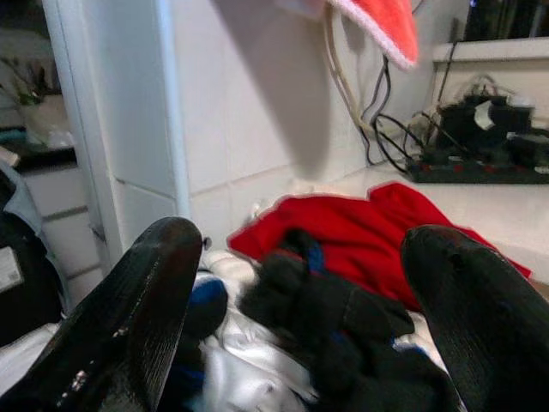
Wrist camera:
1. Depth to the hanging orange cloth at x=377, y=26, please. [mm] Roughly is fine.
283
2. Work out how far the red garment at x=369, y=241 is from the camera's viewpoint. [mm] Roughly is fine.
245
3. Tell me how far into the scene point x=517, y=305 sits, measured from the camera. [mm] Roughly is fine.
61
4. Is point x=474, y=215 or is point x=465, y=144 the farther one from the camera?
point x=465, y=144
5. Is it point x=319, y=122 or point x=455, y=231 that's farther from the camera?
point x=319, y=122
